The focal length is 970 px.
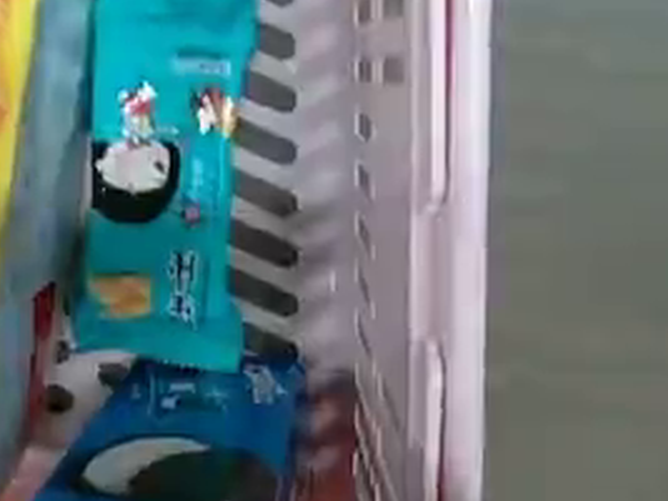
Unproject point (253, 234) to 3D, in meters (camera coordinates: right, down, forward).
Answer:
(-0.029, -0.006, 0.344)

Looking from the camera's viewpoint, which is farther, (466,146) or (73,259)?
(73,259)

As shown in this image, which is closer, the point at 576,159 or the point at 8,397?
the point at 8,397

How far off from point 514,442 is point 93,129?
18.8 cm

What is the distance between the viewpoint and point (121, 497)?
238 mm

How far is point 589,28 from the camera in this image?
33.4cm

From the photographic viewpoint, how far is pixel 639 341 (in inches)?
13.98

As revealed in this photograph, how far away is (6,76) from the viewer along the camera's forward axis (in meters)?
0.241

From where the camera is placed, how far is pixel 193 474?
25.3 centimetres

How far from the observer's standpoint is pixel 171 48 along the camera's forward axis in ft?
0.987

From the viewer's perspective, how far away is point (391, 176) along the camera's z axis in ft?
0.770

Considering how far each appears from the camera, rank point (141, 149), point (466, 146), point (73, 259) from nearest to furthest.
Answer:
point (466, 146) → point (141, 149) → point (73, 259)

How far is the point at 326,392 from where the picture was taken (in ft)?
1.162

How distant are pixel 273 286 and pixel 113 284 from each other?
0.204 ft

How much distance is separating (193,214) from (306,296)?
62 mm

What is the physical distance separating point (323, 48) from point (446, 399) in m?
0.167

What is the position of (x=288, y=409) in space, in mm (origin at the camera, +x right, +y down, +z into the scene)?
(-14, 49, 303)

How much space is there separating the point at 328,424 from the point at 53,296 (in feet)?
0.357

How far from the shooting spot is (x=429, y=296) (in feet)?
0.665

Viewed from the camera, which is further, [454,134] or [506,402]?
[506,402]

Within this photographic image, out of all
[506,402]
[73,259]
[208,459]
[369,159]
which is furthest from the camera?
[506,402]

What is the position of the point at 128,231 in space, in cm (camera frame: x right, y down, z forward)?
(-6.5, -0.6, 30.6)

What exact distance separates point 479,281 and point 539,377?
17.3 centimetres
